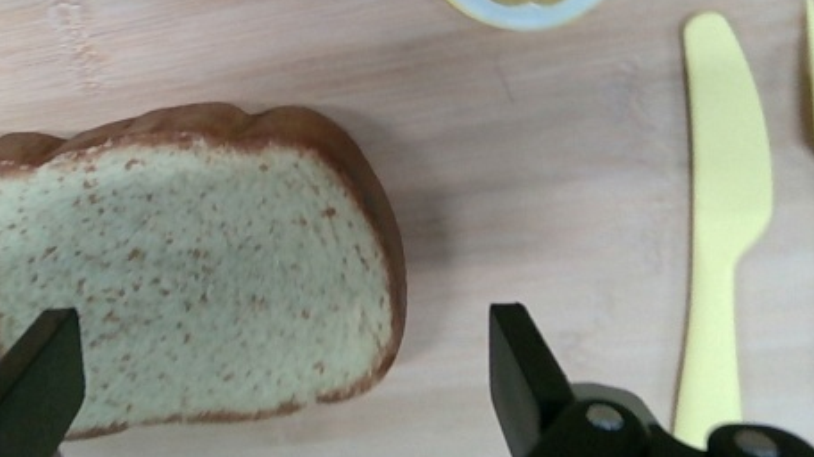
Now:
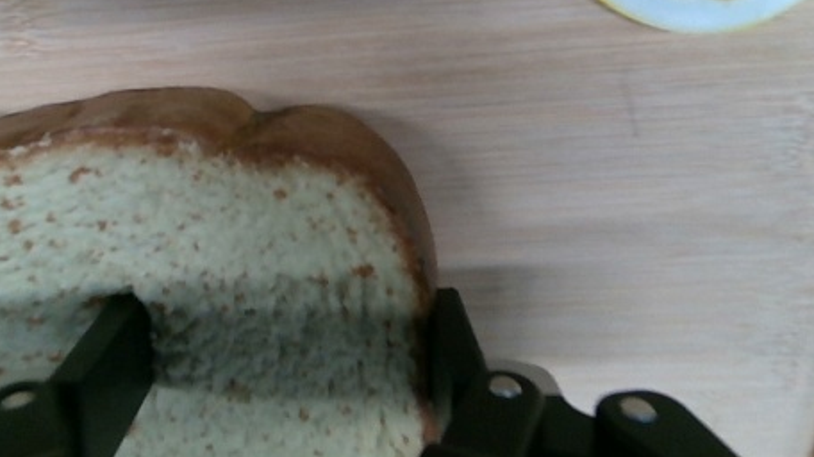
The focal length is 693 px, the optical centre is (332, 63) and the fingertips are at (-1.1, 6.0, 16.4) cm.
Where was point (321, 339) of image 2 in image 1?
[310, 261]
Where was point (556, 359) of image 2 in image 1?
[490, 266]
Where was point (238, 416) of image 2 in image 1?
[261, 320]
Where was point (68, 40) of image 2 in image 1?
[123, 79]
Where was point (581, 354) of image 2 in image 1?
[506, 261]
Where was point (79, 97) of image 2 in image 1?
[132, 116]
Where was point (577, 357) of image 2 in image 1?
[504, 264]
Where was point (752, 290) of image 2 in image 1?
[618, 202]
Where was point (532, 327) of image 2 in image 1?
[470, 245]
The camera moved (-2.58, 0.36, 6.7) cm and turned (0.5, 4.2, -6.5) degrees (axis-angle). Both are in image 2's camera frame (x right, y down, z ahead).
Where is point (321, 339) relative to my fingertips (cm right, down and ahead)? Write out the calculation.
In image 1: (310, 261)
Lens distortion: small
Without the rotation = (310, 261) rotated by (-0.5, -4.2, 6.5) degrees = (236, 262)
Disparity in x = 236 - 321 = -85 px
Pixels from centre = 236 - 332 = -96 px
Depth = (focal length · move right - pixels from centre · move ahead) / disparity = (693 · (-2.58) - (-96) · 6.7) / (-85) = (-1787.94 - (-643.2)) / (-85) = -1144.74 / (-85) = 13.5 cm
Right of the camera = (x - centre x) · depth / focal length = (321 - 332) · 13.5 / 693 = -0.2 cm
Down from the camera = (y - centre y) · depth / focal length = (339 - 63) · 13.5 / 693 = 5.4 cm
From the fingertips = (right, down, depth) - fingertips = (-0.2, 5.4, 13.5) - (-1.1, 6.0, 16.4) = (0.9, -0.6, -2.9) cm
Between the fingers? maybe
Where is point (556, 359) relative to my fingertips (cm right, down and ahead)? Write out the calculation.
In image 1: (490, 266)
Lens distortion: small
Without the rotation = (490, 266) rotated by (-0.5, -4.2, 6.5) degrees = (414, 284)
Disparity in x = 414 - 556 = -142 px
Pixels from centre = 414 - 332 = 82 px
Depth = (focal length · move right - pixels from centre · move ahead) / disparity = (693 · (-2.58) - 82 · 6.7) / (-142) = (-1787.94 - 549.4) / (-142) = -2337.34 / (-142) = 16.5 cm
Right of the camera = (x - centre x) · depth / focal length = (556 - 332) · 16.5 / 693 = 5.3 cm
Down from the camera = (y - centre y) · depth / focal length = (359 - 63) · 16.5 / 693 = 7.0 cm
From the fingertips = (right, down, depth) - fingertips = (5.3, 7.0, 16.5) - (-1.1, 6.0, 16.4) = (6.4, 1.0, 0.1) cm
Between the fingers? no
